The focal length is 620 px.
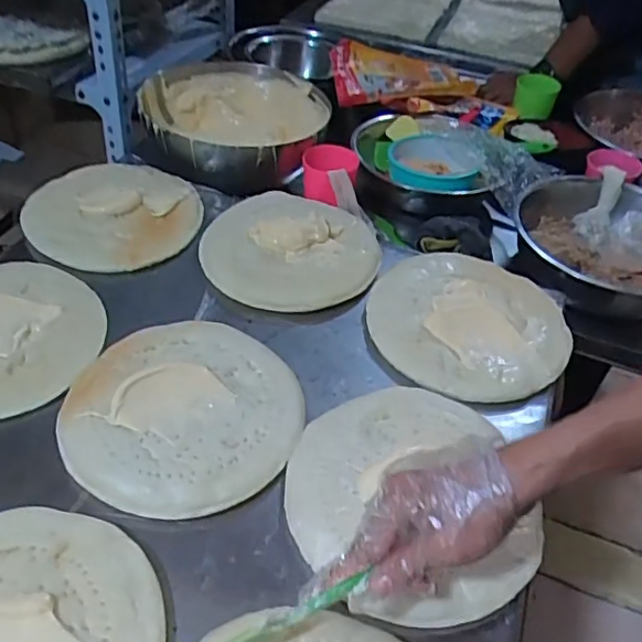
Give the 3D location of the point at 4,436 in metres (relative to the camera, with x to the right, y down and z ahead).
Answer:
(-0.266, 0.097, 0.525)

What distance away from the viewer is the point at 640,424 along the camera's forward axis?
0.36 metres

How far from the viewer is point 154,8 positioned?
3.881ft

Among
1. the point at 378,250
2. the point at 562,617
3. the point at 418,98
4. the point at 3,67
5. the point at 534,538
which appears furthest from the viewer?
the point at 562,617

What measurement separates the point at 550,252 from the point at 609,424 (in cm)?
45.7

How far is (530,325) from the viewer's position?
647mm

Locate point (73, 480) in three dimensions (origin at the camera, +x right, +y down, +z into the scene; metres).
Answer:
(-0.195, 0.126, 0.492)

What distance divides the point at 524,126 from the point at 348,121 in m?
0.30

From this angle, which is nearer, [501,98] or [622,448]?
[622,448]

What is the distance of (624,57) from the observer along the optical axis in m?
1.17

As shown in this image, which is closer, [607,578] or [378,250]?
[378,250]

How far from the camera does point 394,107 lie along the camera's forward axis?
3.500ft

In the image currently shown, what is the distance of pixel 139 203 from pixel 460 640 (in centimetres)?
58.1

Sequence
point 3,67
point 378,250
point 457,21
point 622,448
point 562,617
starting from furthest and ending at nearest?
point 457,21
point 562,617
point 3,67
point 378,250
point 622,448

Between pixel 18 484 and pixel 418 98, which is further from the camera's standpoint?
pixel 418 98

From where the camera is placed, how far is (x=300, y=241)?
714mm

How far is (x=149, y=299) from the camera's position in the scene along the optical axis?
672 mm

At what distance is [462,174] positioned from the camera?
2.919 ft

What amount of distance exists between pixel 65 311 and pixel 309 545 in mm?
341

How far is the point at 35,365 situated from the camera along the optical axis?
57.5cm

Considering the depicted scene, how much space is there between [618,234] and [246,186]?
1.685 ft

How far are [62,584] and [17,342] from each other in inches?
9.89

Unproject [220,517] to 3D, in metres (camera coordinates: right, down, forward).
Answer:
(-0.078, 0.152, 0.481)
